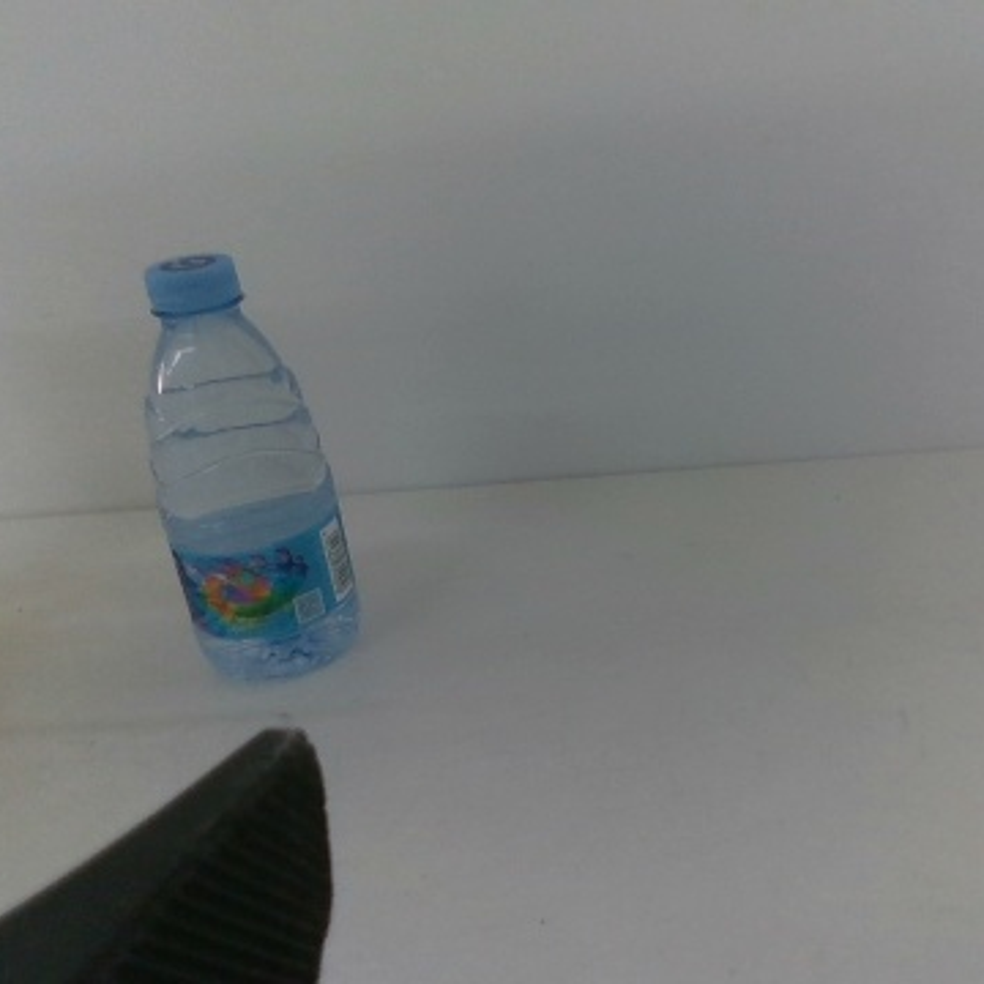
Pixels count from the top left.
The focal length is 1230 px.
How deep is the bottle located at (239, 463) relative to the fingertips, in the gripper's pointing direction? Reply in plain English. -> The remaining forward travel before the fingers are even with the bottle located at (239, 463) is 346 millimetres.
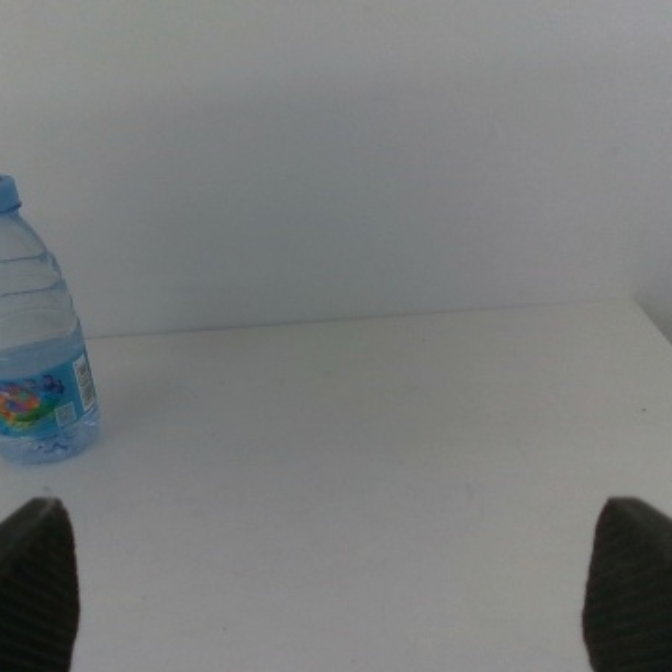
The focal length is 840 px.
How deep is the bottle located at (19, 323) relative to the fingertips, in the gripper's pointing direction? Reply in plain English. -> The remaining forward travel before the fingers are even with the bottle located at (19, 323) is 347 millimetres.
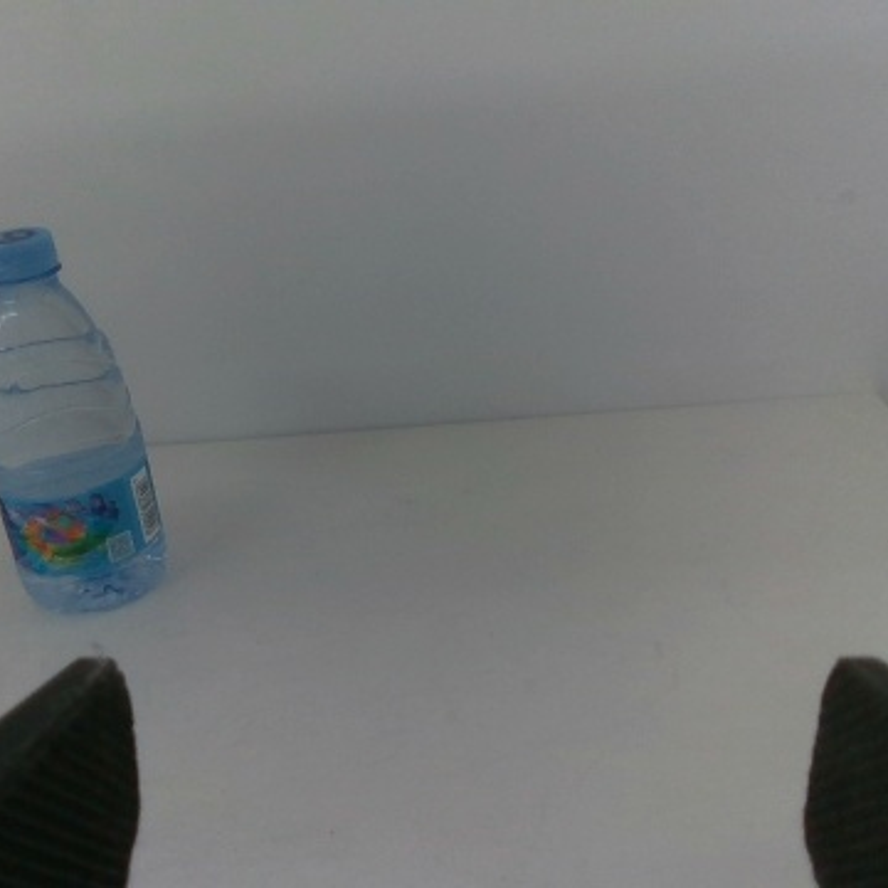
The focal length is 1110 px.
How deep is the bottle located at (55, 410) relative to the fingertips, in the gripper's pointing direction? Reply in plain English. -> The remaining forward travel before the fingers are even with the bottle located at (55, 410) is 346 millimetres.
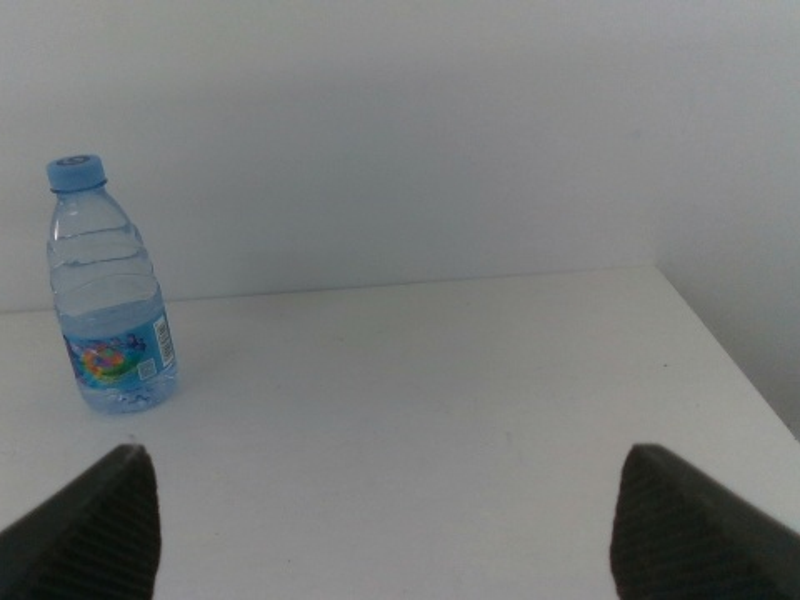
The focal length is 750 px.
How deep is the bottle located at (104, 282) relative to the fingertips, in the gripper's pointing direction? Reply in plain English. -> The remaining forward travel before the fingers are even with the bottle located at (104, 282) is 346 millimetres.
